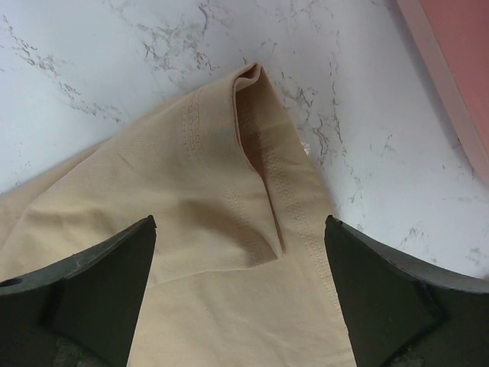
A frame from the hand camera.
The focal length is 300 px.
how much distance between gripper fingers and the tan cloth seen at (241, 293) Roughly 2.8 inches
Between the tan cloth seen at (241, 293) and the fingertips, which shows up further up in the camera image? The fingertips
